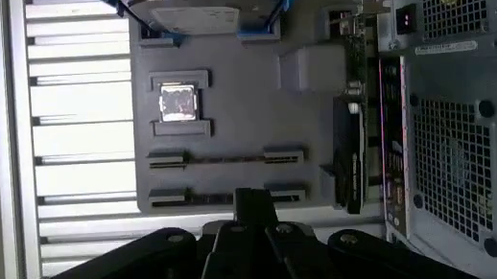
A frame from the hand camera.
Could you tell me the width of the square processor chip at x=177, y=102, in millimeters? 35
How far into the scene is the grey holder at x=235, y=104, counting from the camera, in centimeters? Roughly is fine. 36
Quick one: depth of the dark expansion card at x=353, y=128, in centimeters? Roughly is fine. 29
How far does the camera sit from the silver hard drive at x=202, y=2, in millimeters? 231
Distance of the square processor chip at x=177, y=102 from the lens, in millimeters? 351
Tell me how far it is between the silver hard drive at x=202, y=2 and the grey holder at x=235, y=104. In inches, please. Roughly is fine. 6
